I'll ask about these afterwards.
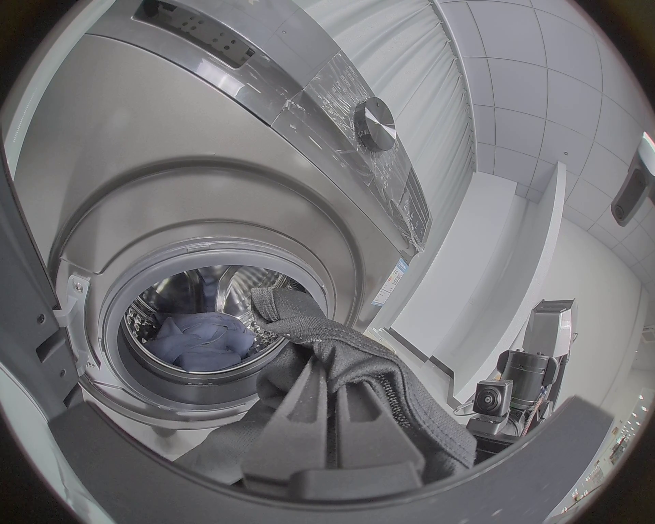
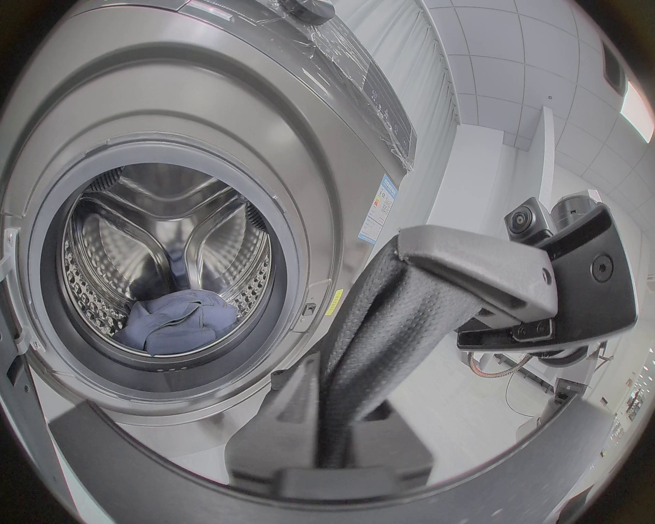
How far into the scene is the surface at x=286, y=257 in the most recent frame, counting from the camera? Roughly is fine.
20 cm

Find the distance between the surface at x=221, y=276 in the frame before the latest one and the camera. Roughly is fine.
42 cm

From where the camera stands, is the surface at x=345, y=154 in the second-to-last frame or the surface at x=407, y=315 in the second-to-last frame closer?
The surface at x=345, y=154 in the second-to-last frame

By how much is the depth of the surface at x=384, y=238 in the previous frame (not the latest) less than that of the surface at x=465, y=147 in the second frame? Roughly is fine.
154 cm

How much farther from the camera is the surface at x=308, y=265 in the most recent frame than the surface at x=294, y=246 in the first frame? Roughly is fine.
5 cm

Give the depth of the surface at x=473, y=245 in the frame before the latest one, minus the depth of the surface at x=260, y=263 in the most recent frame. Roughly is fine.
144 cm

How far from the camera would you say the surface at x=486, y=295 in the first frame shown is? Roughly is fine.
179 cm

